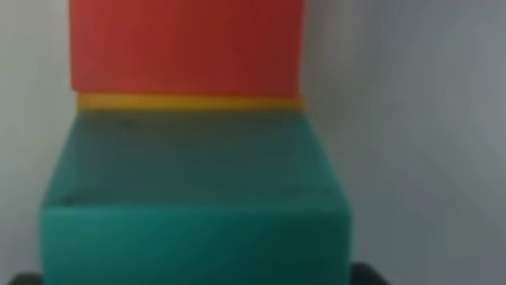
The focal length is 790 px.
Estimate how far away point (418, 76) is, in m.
0.176
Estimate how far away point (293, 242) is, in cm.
10.5
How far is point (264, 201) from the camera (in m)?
0.107
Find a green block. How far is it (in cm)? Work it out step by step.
Pixel: (197, 228)
Edges: (43, 269), (347, 269)
Span in pixels = 347 − 43 = 304 px
Actual span ≈ 4.1 cm
Distance from the camera = focal length × actual span / span in pixels = 790 × 4.1 / 304 = 10.7 cm
